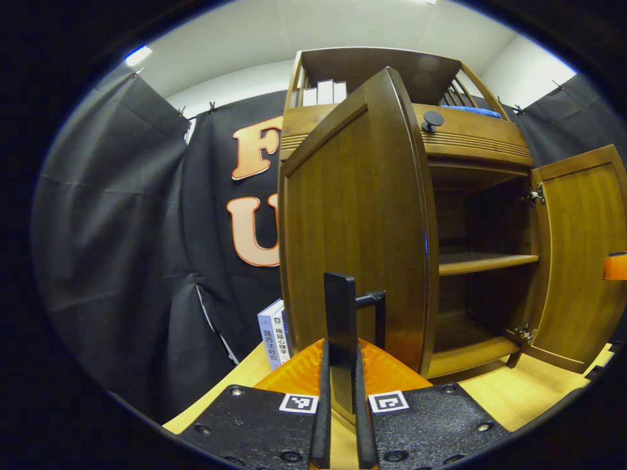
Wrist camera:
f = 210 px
I need to know if the point at (x=483, y=149) is closer than 65 centimetres to the camera.
(A) No (B) Yes

(B) Yes

Which one is deeper in the image, the point at (x=412, y=296) or the point at (x=377, y=122)?
(A) the point at (x=412, y=296) (B) the point at (x=377, y=122)

(B) the point at (x=377, y=122)

Which has the larger distance to the camera, the point at (x=200, y=268) or the point at (x=378, y=87)?
(A) the point at (x=200, y=268) (B) the point at (x=378, y=87)

(A) the point at (x=200, y=268)

